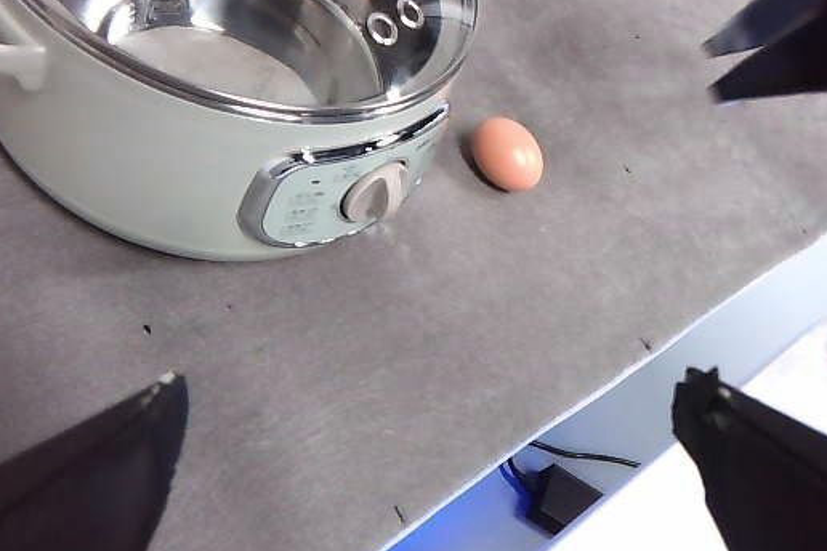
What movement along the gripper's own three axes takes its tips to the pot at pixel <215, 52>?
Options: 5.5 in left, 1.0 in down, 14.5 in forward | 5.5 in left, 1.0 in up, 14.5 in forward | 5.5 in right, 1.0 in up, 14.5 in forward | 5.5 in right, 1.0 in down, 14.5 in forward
5.5 in left, 1.0 in up, 14.5 in forward

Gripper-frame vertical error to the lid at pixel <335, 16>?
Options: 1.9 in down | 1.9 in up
1.9 in up

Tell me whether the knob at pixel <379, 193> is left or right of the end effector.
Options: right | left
left

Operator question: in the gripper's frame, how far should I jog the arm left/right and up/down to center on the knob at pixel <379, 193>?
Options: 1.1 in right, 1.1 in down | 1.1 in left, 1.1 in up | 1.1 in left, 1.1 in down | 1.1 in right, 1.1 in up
1.1 in left, 1.1 in down

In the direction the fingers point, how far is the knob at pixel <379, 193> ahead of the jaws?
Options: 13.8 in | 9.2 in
9.2 in

